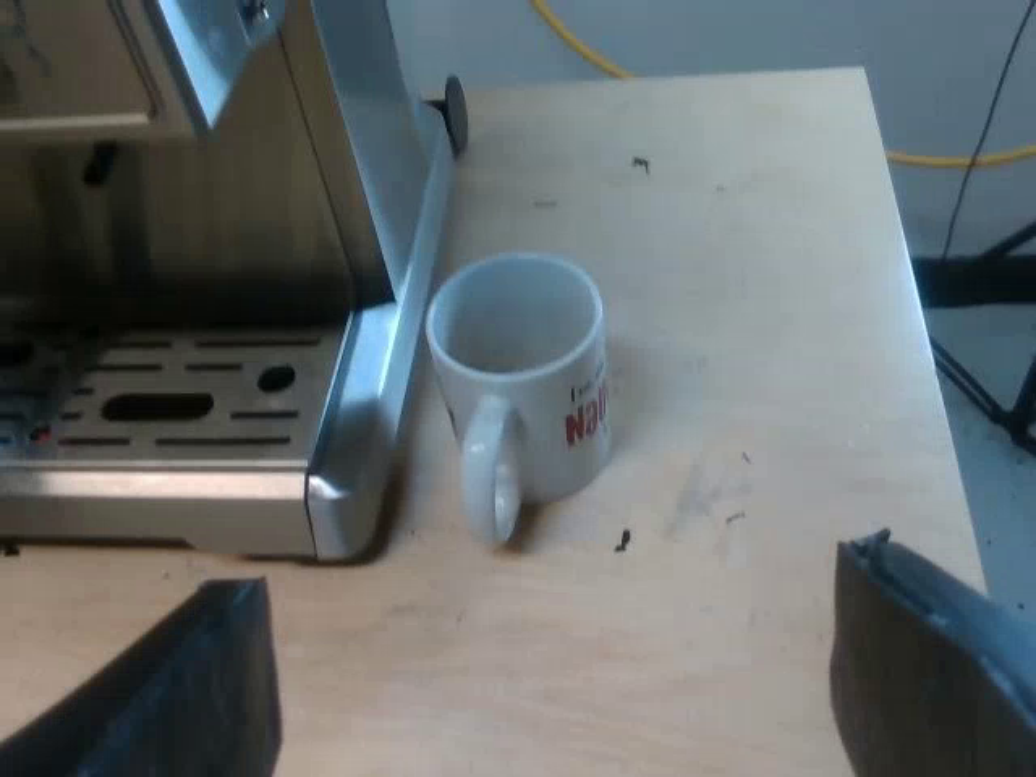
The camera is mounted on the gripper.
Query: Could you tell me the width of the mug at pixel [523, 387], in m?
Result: 0.078 meters
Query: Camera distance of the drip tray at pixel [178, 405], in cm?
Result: 49.4 centimeters
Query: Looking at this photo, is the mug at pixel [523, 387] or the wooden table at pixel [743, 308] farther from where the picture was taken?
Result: The wooden table
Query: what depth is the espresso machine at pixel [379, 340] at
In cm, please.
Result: 51.3 centimeters
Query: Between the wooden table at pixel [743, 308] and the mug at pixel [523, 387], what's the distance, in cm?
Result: 19.9 centimeters
